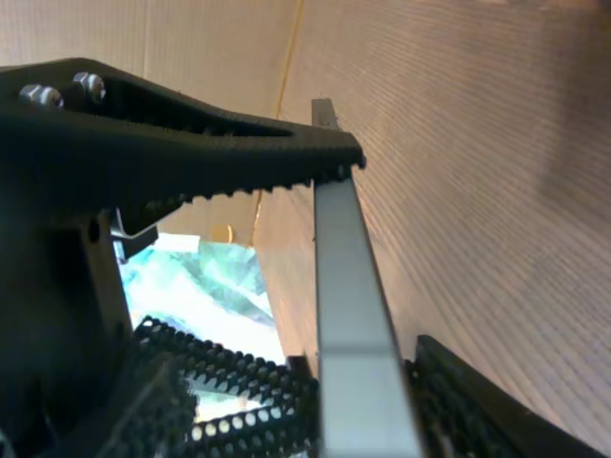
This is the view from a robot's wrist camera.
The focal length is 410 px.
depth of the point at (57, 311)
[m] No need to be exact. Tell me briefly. Depth: 0.10 m.
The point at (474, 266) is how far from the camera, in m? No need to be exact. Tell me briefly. About 0.24 m from the camera.
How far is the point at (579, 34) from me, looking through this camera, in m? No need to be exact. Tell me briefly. Maybe 0.19 m.
